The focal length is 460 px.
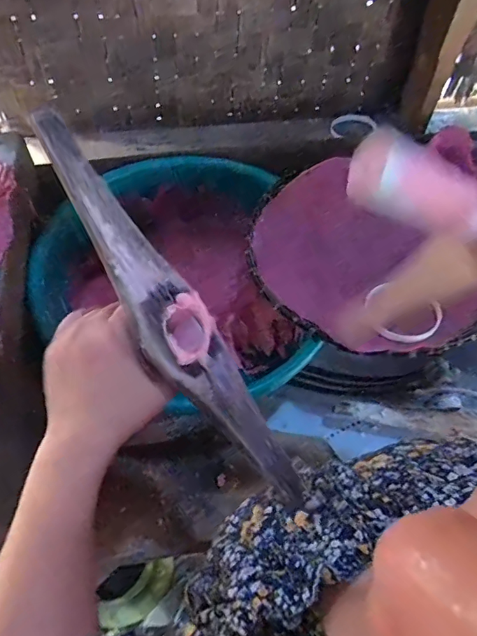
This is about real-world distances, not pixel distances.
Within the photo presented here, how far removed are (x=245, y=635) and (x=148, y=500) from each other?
16.15 inches

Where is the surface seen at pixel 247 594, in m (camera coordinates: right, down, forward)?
(0.005, 0.159, 0.269)

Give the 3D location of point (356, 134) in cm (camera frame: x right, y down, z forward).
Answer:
(24.3, -37.9, 93.1)

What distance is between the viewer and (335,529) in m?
0.305

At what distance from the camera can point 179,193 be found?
29.86 inches

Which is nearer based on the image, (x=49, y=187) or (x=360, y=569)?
(x=360, y=569)

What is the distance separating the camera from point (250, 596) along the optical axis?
26.7 cm

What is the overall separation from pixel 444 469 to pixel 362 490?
60 millimetres

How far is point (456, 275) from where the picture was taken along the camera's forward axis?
0.291 m

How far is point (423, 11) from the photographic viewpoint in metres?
0.754

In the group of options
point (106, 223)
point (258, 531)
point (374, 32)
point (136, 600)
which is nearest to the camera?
point (106, 223)

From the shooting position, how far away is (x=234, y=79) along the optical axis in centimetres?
85.0

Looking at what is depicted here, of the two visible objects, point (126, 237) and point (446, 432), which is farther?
point (446, 432)

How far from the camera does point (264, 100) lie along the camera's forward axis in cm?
89.3

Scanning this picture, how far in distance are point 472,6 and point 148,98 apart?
1.827 ft

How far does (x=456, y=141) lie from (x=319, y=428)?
19.49 inches

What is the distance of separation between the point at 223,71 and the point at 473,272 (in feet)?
2.375

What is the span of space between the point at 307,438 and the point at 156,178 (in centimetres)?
47.9

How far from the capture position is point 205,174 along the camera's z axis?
744 mm

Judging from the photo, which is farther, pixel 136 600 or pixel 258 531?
pixel 136 600

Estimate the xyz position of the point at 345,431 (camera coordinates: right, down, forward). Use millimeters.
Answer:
(156, 166, 679)

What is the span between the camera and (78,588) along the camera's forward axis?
1.000 ft

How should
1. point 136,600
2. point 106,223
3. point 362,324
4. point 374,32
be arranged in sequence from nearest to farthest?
point 106,223 < point 362,324 < point 374,32 < point 136,600
